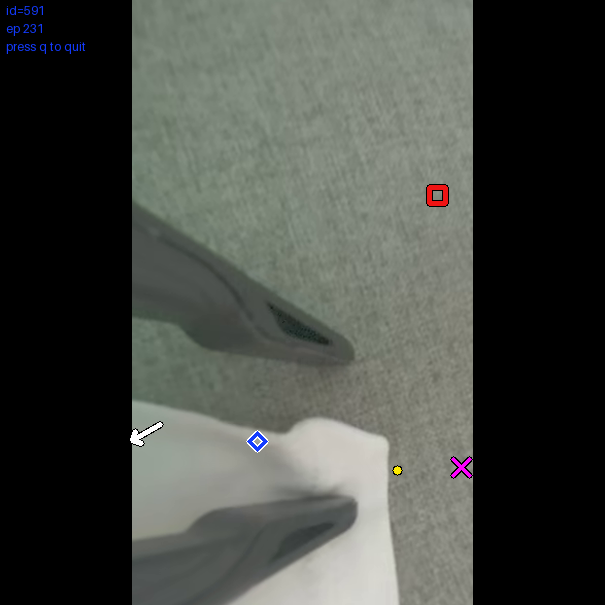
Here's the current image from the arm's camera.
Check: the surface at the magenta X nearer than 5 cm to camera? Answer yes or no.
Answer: No.
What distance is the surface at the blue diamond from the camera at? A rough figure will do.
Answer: Roughly 10 cm.
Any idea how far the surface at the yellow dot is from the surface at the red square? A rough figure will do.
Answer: It comes to 6 cm.
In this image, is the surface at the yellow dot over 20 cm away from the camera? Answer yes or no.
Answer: No.
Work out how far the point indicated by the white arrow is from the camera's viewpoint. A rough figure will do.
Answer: It's 10 cm away.
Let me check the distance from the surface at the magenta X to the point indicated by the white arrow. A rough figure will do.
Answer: I get 7 cm.
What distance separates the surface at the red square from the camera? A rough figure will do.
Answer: I'd say 11 cm.
